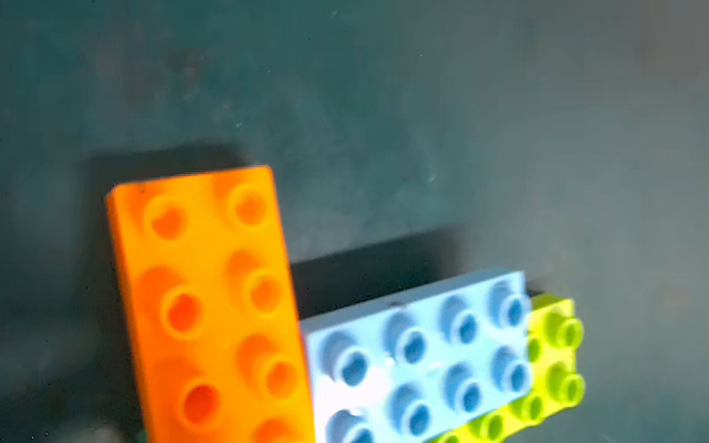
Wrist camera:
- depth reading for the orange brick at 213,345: 10.5 cm
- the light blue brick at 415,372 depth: 13.3 cm
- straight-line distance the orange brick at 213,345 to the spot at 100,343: 2.7 cm
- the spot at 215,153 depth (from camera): 12.6 cm
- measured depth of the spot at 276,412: 11.1 cm
